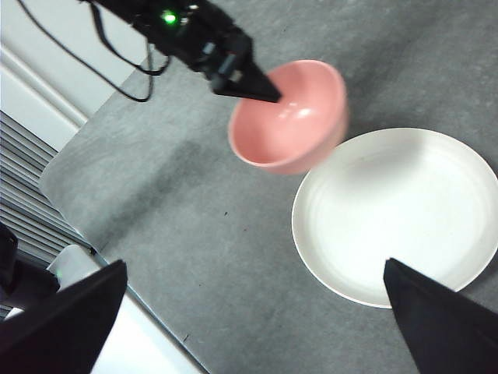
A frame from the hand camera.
Which way must you shift to be aligned with the bowl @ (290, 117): left or right?
Right
Which way must you shift to be aligned with the plate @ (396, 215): left or right?
Right
Please estimate how far the bowl lies ahead of the gripper tips along its pointing axis. Report lengths in mm.
About 305 millimetres
Tell me how much farther the gripper must advance to line up with the plate. Report lengths in mm.
About 225 millimetres
